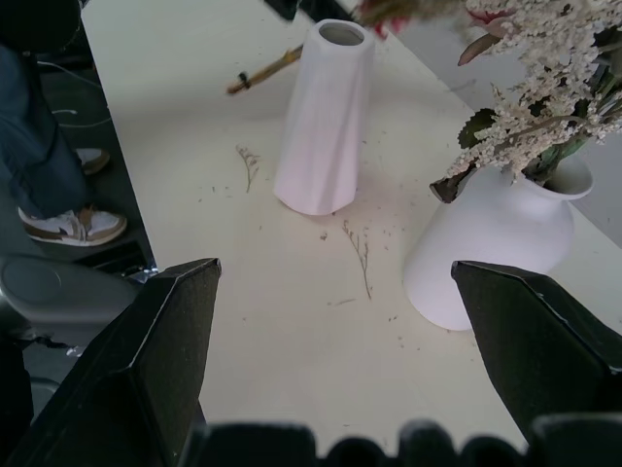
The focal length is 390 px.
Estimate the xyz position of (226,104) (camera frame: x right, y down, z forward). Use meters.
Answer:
(-0.088, -0.141, 0.423)

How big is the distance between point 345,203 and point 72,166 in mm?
833

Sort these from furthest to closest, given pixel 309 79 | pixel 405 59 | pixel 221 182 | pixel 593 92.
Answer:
pixel 405 59, pixel 221 182, pixel 309 79, pixel 593 92

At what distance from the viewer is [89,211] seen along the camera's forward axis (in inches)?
40.30

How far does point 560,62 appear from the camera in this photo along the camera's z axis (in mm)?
130

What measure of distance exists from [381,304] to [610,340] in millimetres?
248

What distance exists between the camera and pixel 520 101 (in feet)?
0.467

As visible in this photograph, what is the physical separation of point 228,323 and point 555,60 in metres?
0.240

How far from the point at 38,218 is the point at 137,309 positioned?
3.672 feet

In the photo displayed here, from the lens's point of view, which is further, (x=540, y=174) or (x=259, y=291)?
(x=259, y=291)

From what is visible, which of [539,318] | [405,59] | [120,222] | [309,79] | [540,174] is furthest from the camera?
[120,222]

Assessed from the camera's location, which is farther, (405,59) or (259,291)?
(405,59)

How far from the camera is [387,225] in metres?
0.350

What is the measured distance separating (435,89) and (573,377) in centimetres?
49.5

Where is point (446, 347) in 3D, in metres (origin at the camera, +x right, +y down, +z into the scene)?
(0.107, 0.089, 0.292)

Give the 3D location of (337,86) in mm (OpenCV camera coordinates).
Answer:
(21, -97, 254)

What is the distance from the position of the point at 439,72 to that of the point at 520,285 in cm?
51.7

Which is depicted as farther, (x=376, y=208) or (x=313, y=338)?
(x=376, y=208)

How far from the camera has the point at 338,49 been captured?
0.772 ft

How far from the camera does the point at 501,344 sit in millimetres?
82

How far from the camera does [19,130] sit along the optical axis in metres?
0.790

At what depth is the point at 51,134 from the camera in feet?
2.739

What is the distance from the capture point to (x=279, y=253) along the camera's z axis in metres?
0.321
